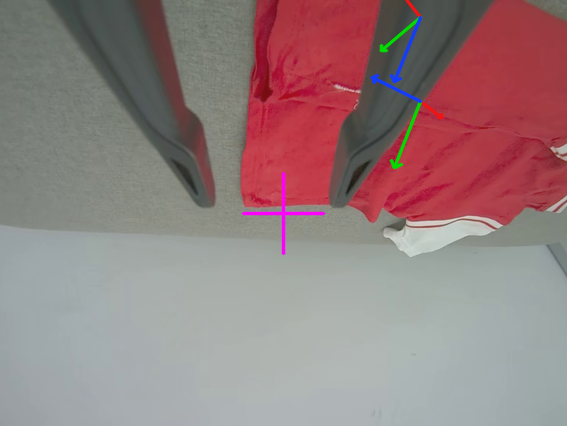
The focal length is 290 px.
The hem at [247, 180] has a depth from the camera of 30.8 cm.
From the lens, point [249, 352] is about 49.9 cm away.
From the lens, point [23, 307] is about 45.8 cm away.
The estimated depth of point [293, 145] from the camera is 27.4 cm.
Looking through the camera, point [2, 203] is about 33.5 cm away.
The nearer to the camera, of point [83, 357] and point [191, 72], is point [191, 72].
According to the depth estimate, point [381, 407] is 49.6 cm from the camera.
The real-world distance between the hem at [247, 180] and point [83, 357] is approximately 40.8 cm.
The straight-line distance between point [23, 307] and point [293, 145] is 53.3 cm.
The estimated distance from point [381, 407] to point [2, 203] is 64.6 cm.
